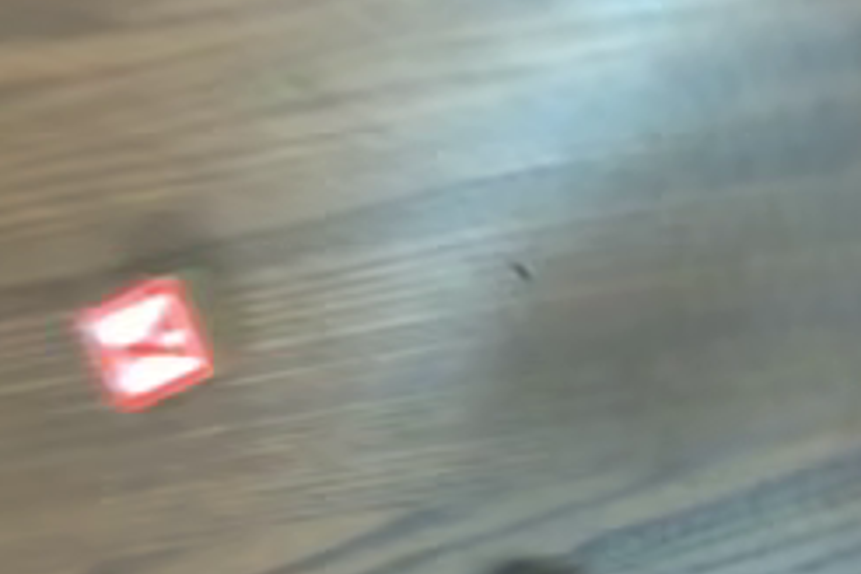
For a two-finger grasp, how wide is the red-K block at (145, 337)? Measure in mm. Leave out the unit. 32
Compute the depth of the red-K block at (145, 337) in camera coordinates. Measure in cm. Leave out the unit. 31.4
